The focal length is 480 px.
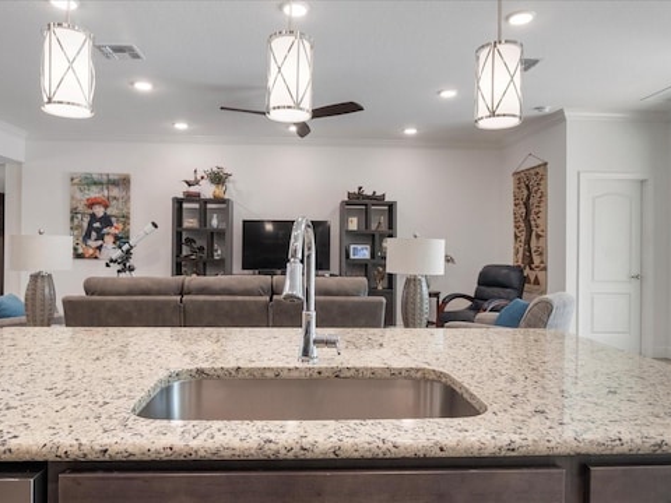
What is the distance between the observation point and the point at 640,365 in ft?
4.22

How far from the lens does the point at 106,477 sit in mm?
718

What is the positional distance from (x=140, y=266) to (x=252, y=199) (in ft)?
5.62

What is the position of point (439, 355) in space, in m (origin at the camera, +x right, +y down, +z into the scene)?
(0.29, 0.29, 1.37)

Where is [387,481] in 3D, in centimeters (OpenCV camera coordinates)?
(8, 35, 74)

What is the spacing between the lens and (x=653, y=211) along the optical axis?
5094 millimetres

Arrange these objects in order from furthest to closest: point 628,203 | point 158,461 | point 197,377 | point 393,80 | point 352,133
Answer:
point 352,133 → point 628,203 → point 393,80 → point 197,377 → point 158,461

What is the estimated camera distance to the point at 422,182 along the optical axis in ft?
21.4

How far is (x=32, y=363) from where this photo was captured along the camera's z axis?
3.90 ft

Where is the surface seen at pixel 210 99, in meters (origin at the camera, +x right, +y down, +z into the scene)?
(-1.23, -1.50, 4.75)

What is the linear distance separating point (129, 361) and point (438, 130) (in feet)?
17.4

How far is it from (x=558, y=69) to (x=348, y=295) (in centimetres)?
247

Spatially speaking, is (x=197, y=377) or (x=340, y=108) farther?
(x=340, y=108)

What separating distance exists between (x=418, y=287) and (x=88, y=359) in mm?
1992

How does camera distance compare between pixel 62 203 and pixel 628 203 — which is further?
pixel 62 203

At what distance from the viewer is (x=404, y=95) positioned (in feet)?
15.0

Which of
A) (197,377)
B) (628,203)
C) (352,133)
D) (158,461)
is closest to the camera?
(158,461)

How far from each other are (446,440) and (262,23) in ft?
9.94

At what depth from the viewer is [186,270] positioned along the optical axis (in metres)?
6.21

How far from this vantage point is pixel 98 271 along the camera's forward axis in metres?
6.32

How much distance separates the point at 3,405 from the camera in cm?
87

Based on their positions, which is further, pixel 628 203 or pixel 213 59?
pixel 628 203

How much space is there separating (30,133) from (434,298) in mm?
5548
